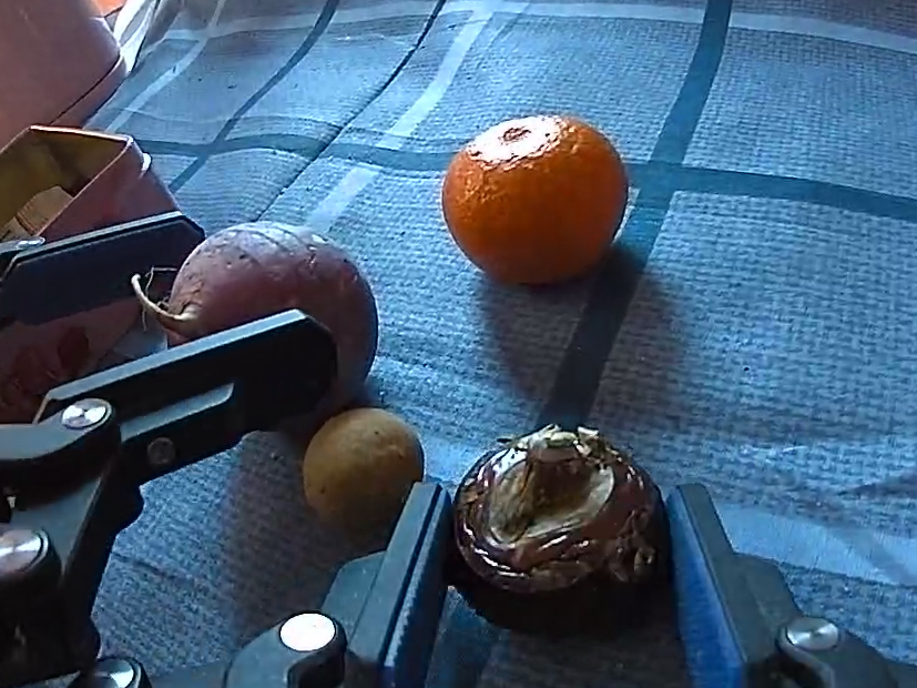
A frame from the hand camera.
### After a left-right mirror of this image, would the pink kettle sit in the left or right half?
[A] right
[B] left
[A] right

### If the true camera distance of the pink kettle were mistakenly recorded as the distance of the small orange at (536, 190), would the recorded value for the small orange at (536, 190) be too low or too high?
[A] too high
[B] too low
[A] too high

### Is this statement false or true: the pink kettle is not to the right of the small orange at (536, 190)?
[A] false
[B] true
[B] true

